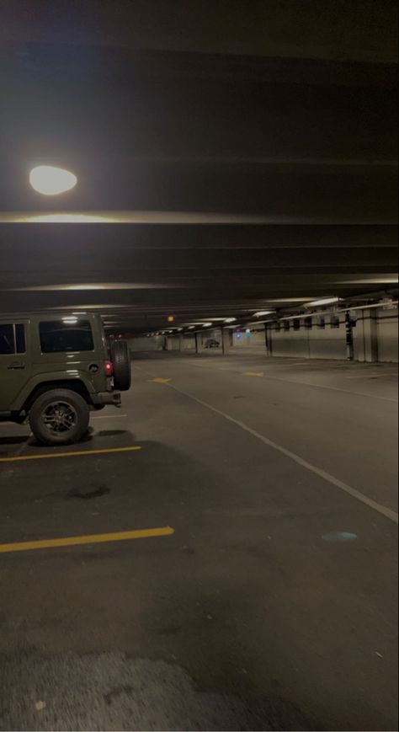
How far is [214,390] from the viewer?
11195 mm

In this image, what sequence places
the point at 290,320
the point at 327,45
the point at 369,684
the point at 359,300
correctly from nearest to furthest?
1. the point at 369,684
2. the point at 327,45
3. the point at 359,300
4. the point at 290,320

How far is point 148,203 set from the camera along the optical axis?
397 centimetres

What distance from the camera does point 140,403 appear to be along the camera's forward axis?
9.07 m

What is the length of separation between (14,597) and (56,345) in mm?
1538

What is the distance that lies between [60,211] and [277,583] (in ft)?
11.3

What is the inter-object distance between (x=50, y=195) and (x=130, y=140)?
1.09 meters

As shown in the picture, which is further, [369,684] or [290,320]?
[290,320]

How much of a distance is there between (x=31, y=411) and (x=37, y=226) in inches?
97.0

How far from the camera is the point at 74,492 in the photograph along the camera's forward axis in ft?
11.9

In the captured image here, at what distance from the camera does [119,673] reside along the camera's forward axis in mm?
1667

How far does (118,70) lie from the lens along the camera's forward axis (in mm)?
2135

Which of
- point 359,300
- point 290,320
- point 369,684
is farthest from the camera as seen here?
point 290,320

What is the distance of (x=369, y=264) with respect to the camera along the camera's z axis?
739cm

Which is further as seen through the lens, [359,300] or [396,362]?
[359,300]

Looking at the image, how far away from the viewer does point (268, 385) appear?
12227 millimetres

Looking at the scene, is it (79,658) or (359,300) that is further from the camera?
(359,300)

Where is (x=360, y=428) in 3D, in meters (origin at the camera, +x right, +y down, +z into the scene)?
(2.25, 0.87, 6.04)

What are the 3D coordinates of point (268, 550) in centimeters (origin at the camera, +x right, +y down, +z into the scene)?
(45, 118, 278)

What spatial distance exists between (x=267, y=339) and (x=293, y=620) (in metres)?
6.94

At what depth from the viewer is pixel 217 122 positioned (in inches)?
106

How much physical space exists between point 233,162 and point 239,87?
0.76 meters

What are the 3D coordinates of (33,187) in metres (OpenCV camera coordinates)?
(-1.26, -1.35, 3.29)
